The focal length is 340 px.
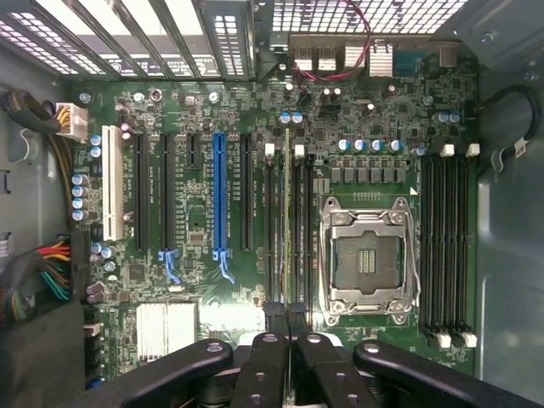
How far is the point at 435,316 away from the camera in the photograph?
268 mm

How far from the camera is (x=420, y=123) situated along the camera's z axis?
0.269 m

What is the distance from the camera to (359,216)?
0.870 feet

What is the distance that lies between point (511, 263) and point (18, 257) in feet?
1.087

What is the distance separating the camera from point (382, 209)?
0.267 metres

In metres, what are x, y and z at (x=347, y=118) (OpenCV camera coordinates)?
(0.061, -0.071, 0.267)

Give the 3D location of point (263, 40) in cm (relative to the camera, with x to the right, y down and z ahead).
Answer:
(-0.5, -11.9, 23.7)

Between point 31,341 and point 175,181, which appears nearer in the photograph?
point 31,341

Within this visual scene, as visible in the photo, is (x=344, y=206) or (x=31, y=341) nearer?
(x=31, y=341)

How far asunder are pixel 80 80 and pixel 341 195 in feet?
0.734

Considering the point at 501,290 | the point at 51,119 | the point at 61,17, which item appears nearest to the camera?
the point at 61,17

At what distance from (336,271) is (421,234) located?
2.99 inches

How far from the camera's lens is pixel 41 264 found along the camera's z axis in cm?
21.4

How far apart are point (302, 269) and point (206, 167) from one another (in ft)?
0.363

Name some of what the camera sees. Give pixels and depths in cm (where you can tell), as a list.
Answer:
- empty CPU socket (367, 255): 26.7 cm
- motherboard (195, 281): 26.6 cm
- ram (287, 222)

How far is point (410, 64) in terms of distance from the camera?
10.31 inches

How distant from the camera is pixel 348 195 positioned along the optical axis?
0.268 meters

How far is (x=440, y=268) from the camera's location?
26.9cm
